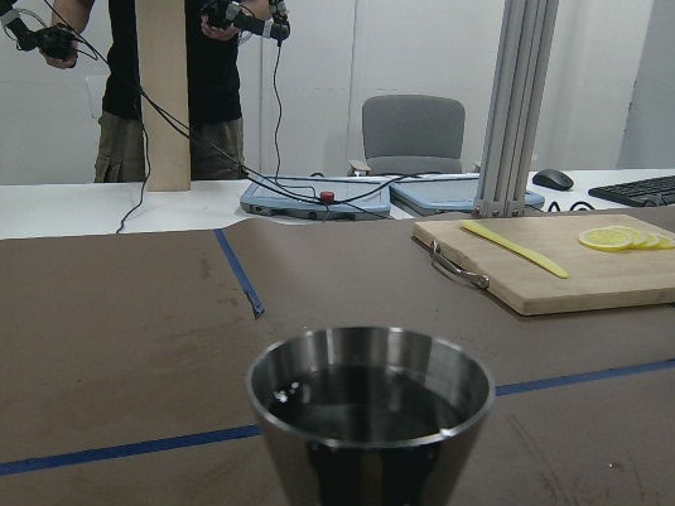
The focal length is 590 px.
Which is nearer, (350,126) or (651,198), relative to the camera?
(651,198)

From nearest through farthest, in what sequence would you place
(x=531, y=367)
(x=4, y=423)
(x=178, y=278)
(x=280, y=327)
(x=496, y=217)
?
(x=4, y=423) < (x=531, y=367) < (x=280, y=327) < (x=178, y=278) < (x=496, y=217)

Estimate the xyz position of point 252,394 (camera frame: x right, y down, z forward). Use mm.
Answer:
(-28, 47, 192)

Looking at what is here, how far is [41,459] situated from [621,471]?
33.3 centimetres

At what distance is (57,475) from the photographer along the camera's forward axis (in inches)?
12.27

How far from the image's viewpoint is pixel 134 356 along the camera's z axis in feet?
1.416

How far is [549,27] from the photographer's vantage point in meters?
0.749

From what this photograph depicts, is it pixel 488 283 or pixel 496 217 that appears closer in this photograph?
pixel 488 283

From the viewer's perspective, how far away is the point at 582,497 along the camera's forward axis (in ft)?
1.060

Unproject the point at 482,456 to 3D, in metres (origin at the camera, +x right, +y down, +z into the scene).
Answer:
(0.086, 0.121, 0.351)

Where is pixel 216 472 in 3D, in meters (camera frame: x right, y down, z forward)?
(-0.067, 0.122, 0.322)

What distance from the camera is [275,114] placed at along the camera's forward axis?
8.614 ft

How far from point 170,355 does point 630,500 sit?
0.313 metres

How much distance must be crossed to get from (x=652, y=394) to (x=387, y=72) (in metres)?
2.510

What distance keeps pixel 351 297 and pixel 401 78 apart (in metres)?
2.413

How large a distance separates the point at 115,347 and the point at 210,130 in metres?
1.244

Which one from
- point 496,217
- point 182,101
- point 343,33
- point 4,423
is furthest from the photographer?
point 343,33

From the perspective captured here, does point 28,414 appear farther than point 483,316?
No

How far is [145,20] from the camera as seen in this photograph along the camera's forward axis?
116.0 centimetres

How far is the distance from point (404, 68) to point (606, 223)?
84.98 inches

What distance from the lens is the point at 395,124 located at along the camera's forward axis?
95.08 inches

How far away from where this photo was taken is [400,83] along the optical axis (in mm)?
2799

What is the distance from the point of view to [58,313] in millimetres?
490
